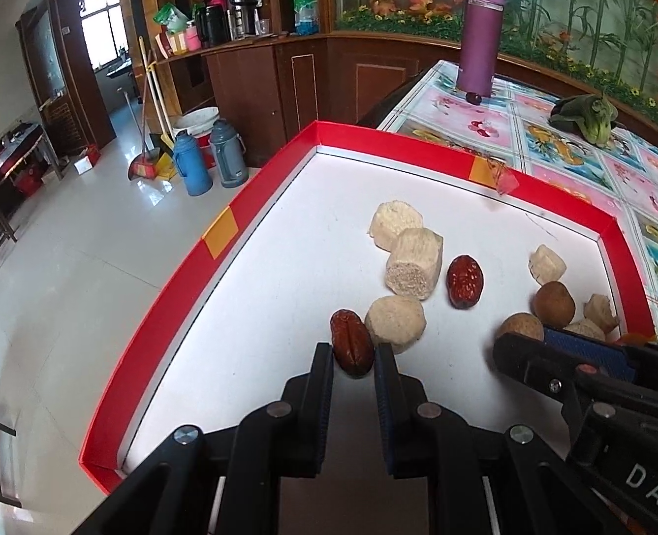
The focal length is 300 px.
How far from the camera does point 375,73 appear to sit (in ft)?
3.702

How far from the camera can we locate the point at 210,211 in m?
1.410

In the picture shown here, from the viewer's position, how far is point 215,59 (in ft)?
3.782

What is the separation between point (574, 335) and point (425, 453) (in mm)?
93

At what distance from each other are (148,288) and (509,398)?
1332 millimetres

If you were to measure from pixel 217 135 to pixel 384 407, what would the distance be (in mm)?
1526

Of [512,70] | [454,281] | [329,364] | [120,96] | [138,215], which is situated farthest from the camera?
[120,96]

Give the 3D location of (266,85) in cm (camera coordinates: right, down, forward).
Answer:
(-30.3, -84.3, 120.2)

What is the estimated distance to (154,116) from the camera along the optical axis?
156.6 cm

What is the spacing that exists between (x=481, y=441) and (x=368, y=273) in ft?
0.344

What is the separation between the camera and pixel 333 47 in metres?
1.095

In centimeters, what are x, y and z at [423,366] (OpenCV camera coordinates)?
(4.1, 4.4, 12.4)

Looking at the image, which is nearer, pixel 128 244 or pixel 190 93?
pixel 128 244

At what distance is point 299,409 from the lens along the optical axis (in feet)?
0.264

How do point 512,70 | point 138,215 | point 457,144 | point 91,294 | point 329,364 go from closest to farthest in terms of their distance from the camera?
point 329,364
point 457,144
point 512,70
point 91,294
point 138,215

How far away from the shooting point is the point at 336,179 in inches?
8.27

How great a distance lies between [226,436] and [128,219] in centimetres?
182.4

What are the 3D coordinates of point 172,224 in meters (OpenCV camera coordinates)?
(-0.798, -0.222, 1.380)

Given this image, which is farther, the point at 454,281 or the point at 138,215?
the point at 138,215

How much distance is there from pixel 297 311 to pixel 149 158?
6.987ft

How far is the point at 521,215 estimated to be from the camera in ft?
0.628

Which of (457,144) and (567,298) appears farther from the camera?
(457,144)

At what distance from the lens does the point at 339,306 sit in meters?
0.146
